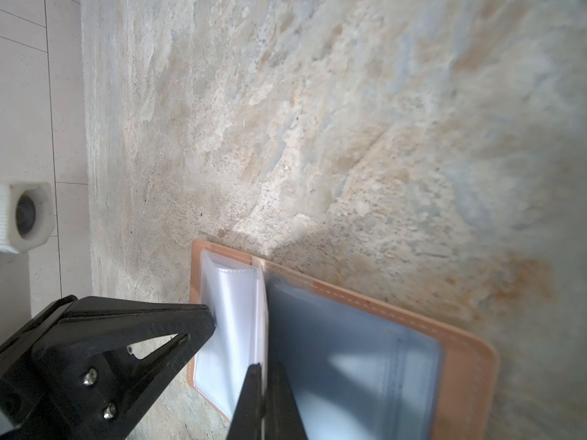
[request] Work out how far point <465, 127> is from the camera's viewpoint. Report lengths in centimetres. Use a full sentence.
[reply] Point <465, 127> is at a depth of 7.9 cm.
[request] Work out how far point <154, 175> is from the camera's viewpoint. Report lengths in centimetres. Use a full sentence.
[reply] Point <154, 175> is at a depth of 22.4 cm.
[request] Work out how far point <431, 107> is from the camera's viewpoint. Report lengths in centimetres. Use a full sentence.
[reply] Point <431, 107> is at a depth of 8.4 cm.
